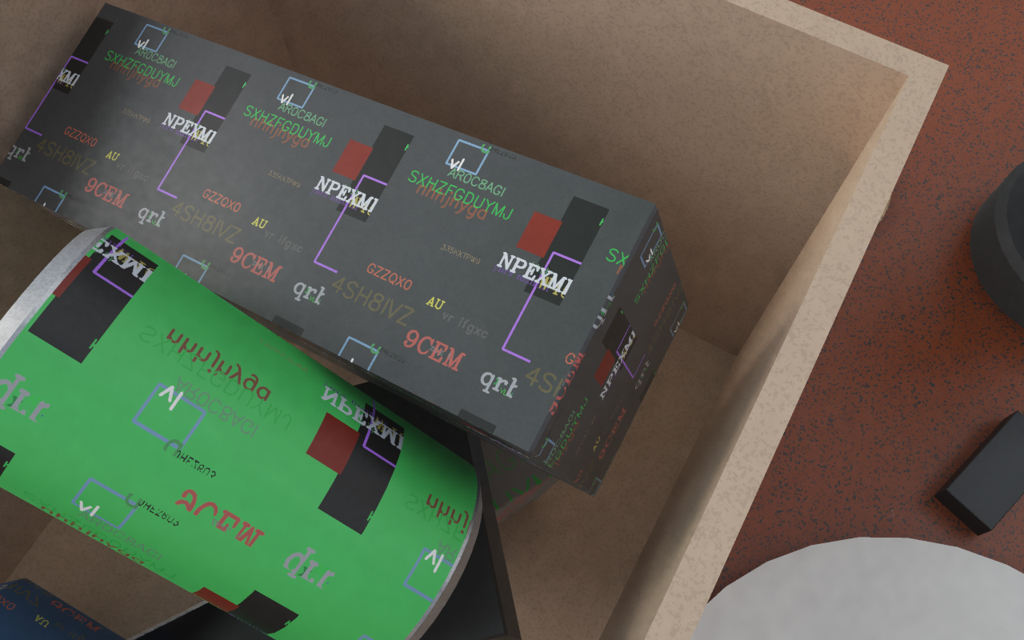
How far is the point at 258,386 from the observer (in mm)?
222

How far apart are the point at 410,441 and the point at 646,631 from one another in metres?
0.078

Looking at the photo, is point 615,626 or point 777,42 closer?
point 777,42

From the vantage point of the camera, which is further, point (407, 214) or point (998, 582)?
point (998, 582)

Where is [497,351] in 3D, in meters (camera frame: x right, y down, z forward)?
(-0.004, 0.008, 0.225)

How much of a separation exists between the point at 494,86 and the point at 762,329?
0.140 metres

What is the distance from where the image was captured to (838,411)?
0.451 metres

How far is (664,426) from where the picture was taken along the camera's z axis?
0.445 meters

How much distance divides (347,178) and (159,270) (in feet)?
0.182

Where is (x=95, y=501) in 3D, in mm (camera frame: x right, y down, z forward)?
(-94, 41, 210)

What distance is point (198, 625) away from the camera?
402 millimetres

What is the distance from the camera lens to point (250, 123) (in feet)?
0.881

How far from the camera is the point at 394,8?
1.172 ft

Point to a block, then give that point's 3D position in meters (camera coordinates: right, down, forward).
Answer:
(989, 478), at (0.216, 0.072, 0.424)

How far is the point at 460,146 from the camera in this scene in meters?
0.246

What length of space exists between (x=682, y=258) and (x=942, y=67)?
0.518ft

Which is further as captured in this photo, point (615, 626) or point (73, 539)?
point (73, 539)

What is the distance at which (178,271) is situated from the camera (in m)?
0.233
